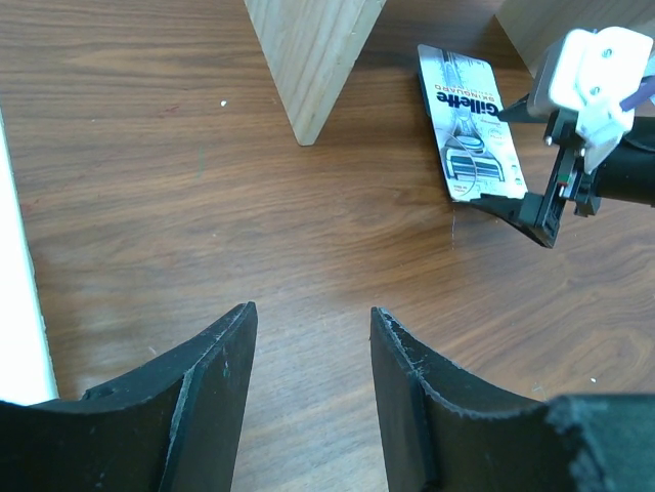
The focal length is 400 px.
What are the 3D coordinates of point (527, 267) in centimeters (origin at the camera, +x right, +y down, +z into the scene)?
(19.6, 1.8, 40.2)

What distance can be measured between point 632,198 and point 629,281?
0.245 m

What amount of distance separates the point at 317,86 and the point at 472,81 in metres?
0.233

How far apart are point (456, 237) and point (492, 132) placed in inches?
5.35

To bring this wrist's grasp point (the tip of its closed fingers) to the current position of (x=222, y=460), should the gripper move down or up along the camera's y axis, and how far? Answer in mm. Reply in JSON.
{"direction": "down", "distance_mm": 30}

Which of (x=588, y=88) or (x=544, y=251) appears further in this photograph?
(x=544, y=251)

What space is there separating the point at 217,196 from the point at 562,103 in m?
0.239

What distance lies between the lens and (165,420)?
66mm

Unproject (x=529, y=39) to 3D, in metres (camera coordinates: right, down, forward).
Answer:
(0.271, -0.290, 0.546)

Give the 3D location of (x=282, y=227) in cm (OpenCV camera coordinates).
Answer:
(-4.1, -1.8, 32.3)

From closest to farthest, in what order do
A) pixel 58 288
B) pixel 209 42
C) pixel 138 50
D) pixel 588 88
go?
pixel 588 88, pixel 58 288, pixel 138 50, pixel 209 42

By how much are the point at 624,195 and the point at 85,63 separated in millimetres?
414

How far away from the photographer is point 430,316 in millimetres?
338

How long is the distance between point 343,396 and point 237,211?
0.527ft

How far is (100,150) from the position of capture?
0.965 ft

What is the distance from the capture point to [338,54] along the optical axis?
0.903ft

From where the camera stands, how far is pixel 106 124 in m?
0.304

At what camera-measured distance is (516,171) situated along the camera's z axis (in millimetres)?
421

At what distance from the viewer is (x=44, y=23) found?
0.319m

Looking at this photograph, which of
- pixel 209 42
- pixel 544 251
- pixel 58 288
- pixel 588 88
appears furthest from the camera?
pixel 544 251

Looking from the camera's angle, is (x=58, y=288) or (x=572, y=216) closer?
(x=58, y=288)

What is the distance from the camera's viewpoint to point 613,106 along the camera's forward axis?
0.644 ft

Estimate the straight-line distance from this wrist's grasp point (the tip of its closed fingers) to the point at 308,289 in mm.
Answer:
161

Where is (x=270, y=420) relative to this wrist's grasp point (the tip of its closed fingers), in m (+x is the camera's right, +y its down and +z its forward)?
(-0.034, 0.089, 0.115)

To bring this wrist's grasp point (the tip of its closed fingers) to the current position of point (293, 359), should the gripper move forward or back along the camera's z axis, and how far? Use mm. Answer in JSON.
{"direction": "forward", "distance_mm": 136}

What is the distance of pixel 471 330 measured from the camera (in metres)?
0.348

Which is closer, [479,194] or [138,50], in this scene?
[138,50]
